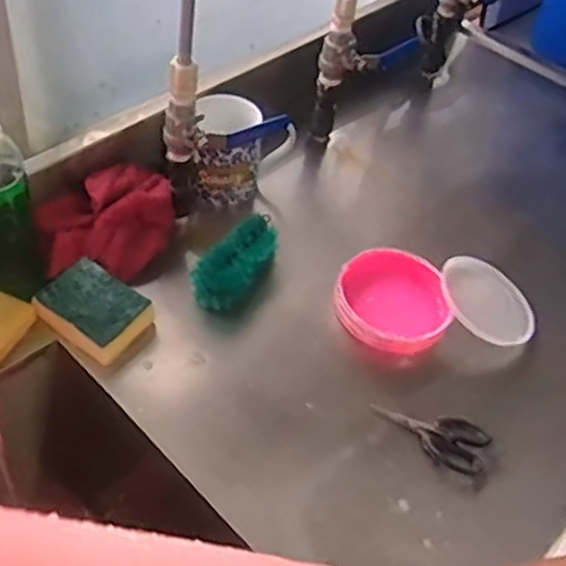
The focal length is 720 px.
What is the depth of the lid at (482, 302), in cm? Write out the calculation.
Opposite edges: (444, 263), (529, 341)
True span ≈ 12.4 cm
Apparent span = √((529 − 444)² + (341 − 263)²) = 115 px
Depth = focal length × true span / apparent span = 720 × 12.4 / 115 = 77.6 cm
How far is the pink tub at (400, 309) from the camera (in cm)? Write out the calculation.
Opposite edges: (333, 302), (450, 302)
True span ≈ 12.5 cm
Apparent span = 450 − 333 = 117 px
Depth = focal length × true span / apparent span = 720 × 12.5 / 117 = 76.9 cm
